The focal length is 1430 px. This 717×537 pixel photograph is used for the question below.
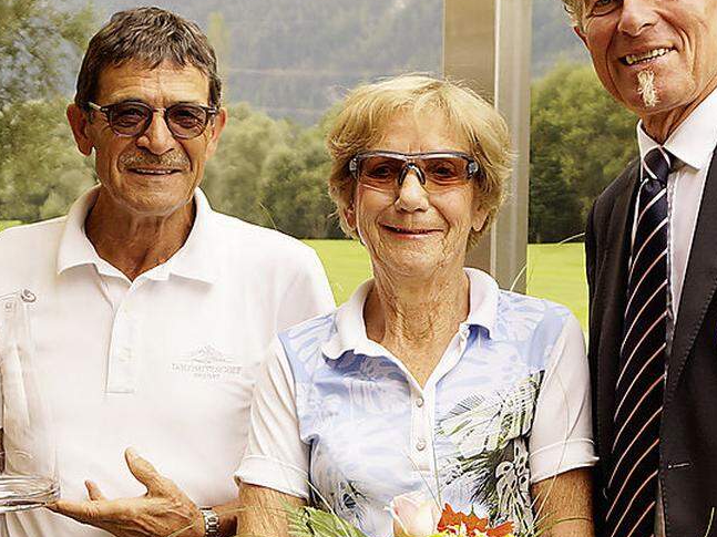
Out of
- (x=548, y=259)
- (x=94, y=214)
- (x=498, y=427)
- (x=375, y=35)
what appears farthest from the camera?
(x=375, y=35)

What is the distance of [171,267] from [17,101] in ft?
17.6

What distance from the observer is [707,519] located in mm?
2242

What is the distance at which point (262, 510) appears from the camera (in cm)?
231

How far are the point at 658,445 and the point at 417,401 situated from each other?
383mm

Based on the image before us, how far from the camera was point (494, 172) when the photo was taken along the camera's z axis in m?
2.41

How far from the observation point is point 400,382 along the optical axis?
7.65ft

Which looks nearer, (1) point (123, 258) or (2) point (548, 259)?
(1) point (123, 258)

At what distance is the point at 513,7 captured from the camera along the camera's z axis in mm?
3934

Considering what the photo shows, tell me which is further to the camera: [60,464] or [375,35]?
[375,35]

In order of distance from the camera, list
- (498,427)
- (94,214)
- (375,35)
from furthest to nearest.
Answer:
(375,35), (94,214), (498,427)

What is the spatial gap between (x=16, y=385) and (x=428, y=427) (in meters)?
0.71

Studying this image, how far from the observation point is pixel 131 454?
7.87 ft

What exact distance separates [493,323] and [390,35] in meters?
4.83

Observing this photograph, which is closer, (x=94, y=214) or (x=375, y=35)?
(x=94, y=214)

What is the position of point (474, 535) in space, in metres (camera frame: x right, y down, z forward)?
(0.15, 0.35, 1.90)

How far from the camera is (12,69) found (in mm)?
7695

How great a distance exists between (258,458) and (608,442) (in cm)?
57

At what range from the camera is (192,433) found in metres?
2.54

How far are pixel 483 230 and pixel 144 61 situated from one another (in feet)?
2.22

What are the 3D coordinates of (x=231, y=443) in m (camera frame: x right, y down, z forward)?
(-0.23, 0.31, 2.56)

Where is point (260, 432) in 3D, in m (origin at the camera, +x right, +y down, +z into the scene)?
(-0.16, 0.27, 2.36)

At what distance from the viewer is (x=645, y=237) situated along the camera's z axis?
2396 millimetres
